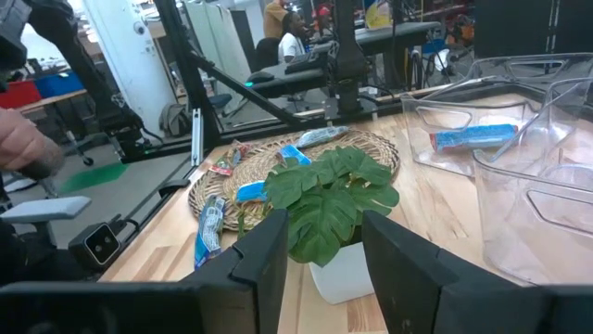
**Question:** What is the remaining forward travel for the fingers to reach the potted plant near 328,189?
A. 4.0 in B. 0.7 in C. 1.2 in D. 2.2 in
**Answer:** A

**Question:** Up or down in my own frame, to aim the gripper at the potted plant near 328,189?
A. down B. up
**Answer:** A

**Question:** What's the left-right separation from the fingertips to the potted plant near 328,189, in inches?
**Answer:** right by 0.4 in

